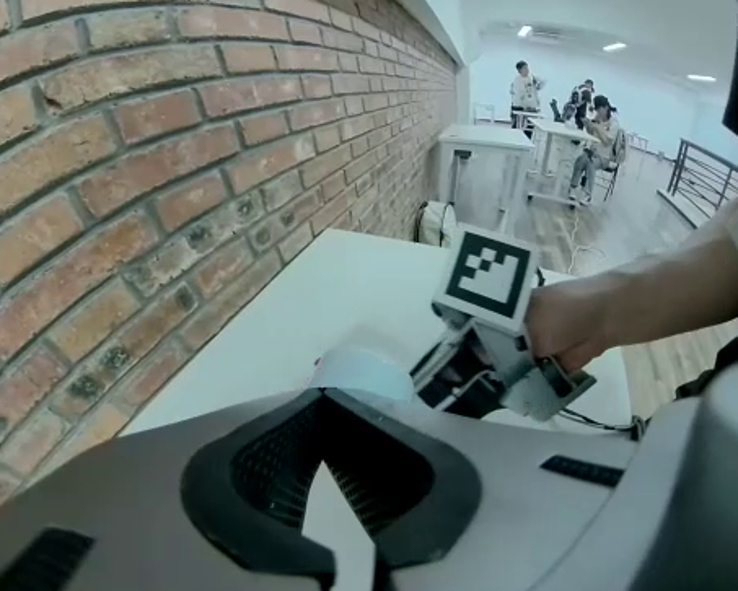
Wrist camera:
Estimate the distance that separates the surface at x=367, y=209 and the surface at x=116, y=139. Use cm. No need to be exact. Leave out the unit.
73
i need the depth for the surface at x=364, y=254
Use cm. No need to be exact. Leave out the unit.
52
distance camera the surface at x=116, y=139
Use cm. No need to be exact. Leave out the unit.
14
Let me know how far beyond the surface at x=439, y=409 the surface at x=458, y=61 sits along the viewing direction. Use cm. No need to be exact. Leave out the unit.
203
